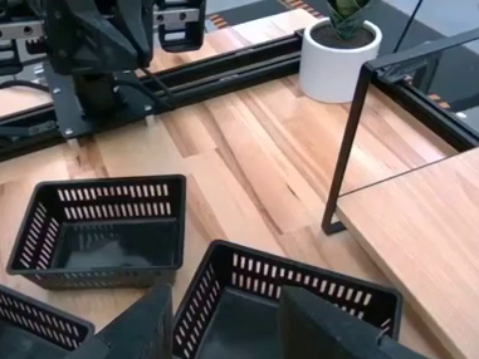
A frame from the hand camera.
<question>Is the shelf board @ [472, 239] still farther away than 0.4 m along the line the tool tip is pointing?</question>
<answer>No.</answer>
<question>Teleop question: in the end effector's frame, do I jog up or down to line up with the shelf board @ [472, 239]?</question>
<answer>Down.</answer>
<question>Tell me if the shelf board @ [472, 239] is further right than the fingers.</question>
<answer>Yes.</answer>
